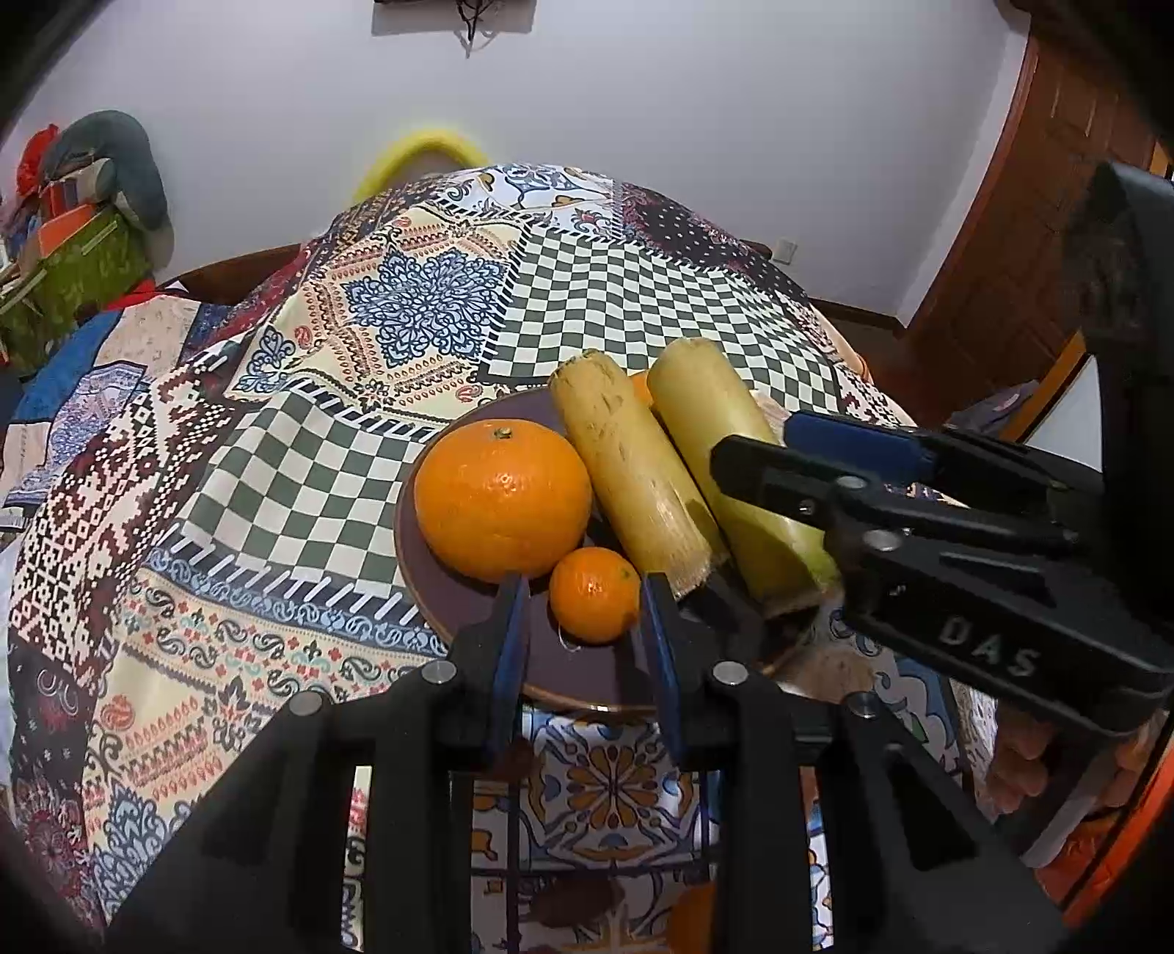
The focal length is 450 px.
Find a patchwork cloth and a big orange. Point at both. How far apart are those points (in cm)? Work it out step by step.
Patchwork cloth: at (205, 568), depth ≈ 13.5 cm
Big orange: at (503, 492), depth ≈ 14.7 cm
Difference across the image ≈ 13.7 cm
Depth difference = 14.7 − 13.5 = 1.2 cm
Distance = √(difference across the image² + depth difference²) = √(13.7² + 1.2²) = 13.8 cm
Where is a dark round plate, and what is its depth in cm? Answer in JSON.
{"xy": [601, 680], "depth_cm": 13.8}
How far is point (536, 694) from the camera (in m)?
0.127
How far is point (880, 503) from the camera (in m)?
0.082
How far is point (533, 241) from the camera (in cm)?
35.9
